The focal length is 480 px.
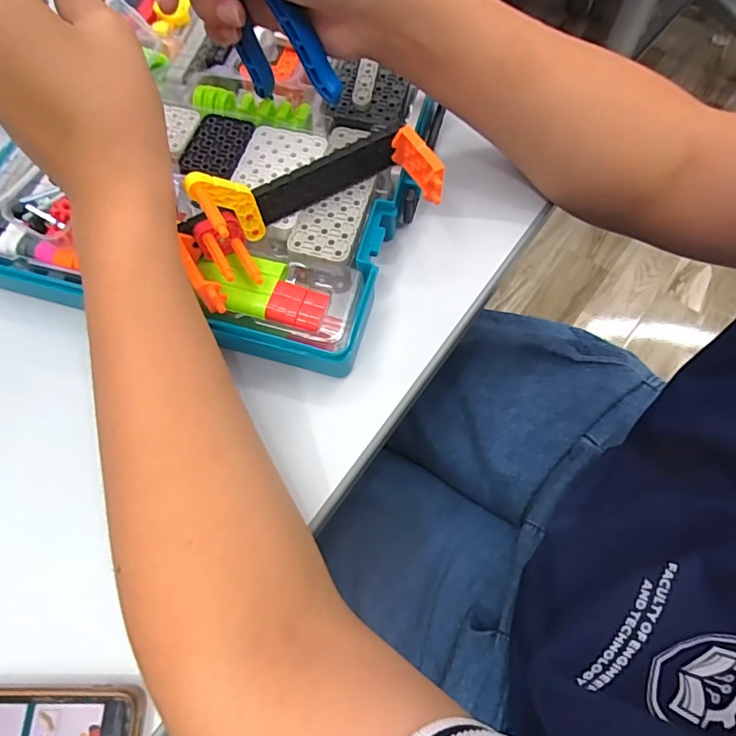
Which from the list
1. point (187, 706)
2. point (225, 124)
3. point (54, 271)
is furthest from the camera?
point (225, 124)

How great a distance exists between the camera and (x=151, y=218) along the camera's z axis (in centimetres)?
20.8

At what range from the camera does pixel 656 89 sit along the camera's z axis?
29.1 cm

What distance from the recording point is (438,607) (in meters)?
0.36

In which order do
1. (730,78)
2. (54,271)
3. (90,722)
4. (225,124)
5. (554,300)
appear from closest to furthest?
(90,722), (54,271), (225,124), (554,300), (730,78)

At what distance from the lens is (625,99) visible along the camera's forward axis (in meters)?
0.29

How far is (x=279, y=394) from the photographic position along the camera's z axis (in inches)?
11.57

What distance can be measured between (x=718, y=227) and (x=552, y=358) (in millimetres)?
172

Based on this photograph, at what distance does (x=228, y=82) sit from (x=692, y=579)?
15.58 inches

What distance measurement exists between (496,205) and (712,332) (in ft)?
2.58

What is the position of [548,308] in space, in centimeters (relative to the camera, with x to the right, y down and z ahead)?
(37.6, -12.5, 100.4)

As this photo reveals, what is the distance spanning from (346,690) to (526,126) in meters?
0.30

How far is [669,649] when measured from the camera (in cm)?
19.1

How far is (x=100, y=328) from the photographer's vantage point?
0.674 ft

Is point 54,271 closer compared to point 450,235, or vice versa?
point 54,271

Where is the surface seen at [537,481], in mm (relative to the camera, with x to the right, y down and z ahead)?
(141, 95, 401)

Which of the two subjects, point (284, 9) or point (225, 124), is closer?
point (284, 9)

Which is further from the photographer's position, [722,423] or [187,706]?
[722,423]

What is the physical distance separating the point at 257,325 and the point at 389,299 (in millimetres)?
92

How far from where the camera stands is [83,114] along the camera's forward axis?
191 mm

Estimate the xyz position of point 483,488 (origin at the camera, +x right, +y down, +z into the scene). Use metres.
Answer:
(0.104, 0.108, 0.432)

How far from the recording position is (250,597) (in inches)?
7.38

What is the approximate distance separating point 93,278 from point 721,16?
1.49 meters
